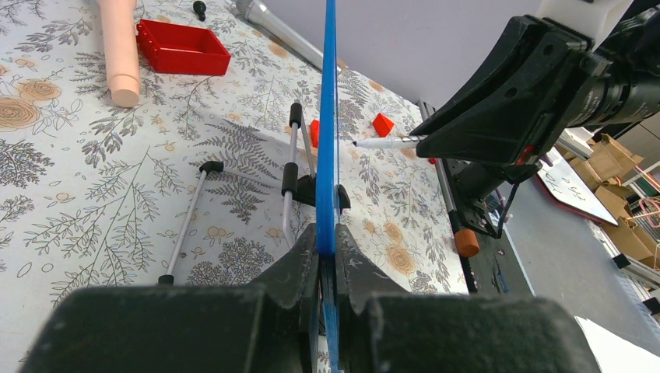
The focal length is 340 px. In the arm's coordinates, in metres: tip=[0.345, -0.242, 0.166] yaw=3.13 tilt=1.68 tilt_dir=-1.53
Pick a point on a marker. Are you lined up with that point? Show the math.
Marker: at (401, 141)
Where the gripper would land if lowered straight down: (230, 354)
Offset right in the picture ≈ 0.069 m
Offset up in the picture ≈ 0.125 m
Picture right, in the arm's axes = (cos(yaw), sin(yaw)) = (cos(3.13), sin(3.13)) = (-1.000, 0.012)
Picture up, in the arm's axes = (-sin(yaw), cos(yaw)) = (-0.012, -1.000)
Move = offset right × picture right + offset up × picture up = 0.069 × (-1.000, 0.012) + 0.125 × (-0.012, -1.000) = (-0.071, -0.124) m
Goal = tip + move = (0.345, -0.242) + (-0.071, -0.124) = (0.274, -0.366) m
Distance to move = √((-0.071)² + (-0.124)²) = 0.143 m
Lined up (within 0.02 m)? 0.143 ≥ 0.02, so no
